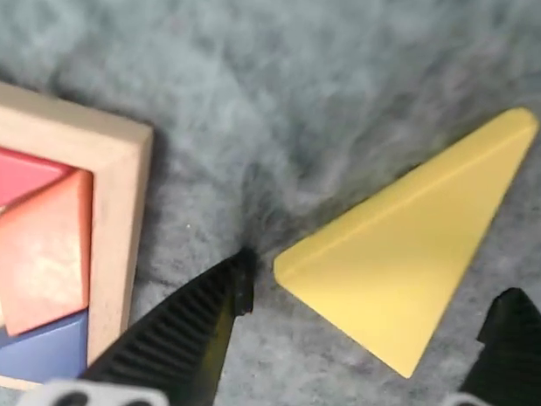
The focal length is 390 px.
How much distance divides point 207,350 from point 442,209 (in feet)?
0.201

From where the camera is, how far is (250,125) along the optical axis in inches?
3.41

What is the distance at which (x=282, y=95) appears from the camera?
0.082 meters

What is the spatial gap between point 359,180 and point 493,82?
33mm

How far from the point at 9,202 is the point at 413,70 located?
0.306ft

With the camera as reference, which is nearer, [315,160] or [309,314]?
[315,160]

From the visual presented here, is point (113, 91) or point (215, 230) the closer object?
point (113, 91)

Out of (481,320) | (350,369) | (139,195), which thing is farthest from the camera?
(350,369)

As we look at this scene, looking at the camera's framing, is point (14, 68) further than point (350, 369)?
No

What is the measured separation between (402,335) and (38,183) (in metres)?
0.099

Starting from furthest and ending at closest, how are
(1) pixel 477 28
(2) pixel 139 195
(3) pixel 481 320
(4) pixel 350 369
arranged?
(4) pixel 350 369
(3) pixel 481 320
(2) pixel 139 195
(1) pixel 477 28

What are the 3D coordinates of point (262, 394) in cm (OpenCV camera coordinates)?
(-0.3, 7.6, 15.7)

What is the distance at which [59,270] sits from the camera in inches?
4.15

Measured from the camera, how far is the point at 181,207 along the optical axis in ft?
0.338

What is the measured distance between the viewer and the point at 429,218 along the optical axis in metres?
0.089

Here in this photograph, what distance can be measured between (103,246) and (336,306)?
0.202 ft

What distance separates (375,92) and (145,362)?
2.88 inches

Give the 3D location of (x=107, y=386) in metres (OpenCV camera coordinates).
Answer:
(-0.030, 0.034, 0.074)

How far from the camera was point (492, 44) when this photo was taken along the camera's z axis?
7.4cm

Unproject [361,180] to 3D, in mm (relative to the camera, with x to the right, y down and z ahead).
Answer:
(22, -5, 94)

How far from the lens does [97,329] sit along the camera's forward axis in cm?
12.2

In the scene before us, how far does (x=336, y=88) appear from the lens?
0.081 metres

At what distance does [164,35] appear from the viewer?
77 millimetres
